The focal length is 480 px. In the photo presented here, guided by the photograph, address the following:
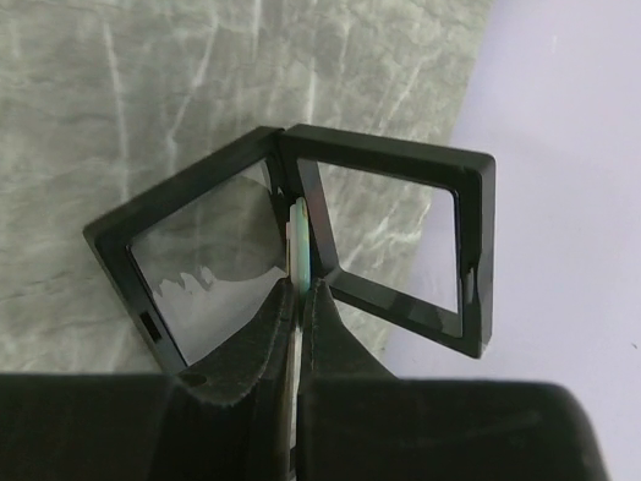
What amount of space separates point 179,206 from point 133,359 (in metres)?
0.054

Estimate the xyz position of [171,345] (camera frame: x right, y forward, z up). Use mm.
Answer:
(-50, 162, -35)

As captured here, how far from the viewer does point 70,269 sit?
0.132m

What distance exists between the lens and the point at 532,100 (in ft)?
0.916

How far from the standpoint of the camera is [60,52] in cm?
11.4

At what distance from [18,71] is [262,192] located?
0.084 m

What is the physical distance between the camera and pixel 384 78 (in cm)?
20.4

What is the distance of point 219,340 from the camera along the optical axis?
0.596ft

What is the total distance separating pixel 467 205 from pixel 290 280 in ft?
0.174

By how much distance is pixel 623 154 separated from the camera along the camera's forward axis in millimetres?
249

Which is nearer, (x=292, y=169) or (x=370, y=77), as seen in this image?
(x=292, y=169)

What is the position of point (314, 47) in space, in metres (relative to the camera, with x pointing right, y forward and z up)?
(-0.002, 0.171, 0.069)

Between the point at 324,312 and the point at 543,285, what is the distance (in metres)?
0.201

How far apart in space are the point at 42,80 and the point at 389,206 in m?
0.161

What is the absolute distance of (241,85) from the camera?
6.04 inches

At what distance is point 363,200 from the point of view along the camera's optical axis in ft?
0.720

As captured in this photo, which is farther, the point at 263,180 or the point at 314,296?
the point at 263,180

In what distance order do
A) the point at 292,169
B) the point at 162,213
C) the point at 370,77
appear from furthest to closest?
the point at 370,77, the point at 292,169, the point at 162,213

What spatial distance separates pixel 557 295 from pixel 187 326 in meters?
0.201

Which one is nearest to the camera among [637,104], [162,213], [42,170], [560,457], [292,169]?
[560,457]

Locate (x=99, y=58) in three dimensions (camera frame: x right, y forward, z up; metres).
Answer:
(-0.056, 0.120, 0.046)

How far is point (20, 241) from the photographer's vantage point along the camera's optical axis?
12.0 cm

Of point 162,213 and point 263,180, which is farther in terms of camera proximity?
point 263,180
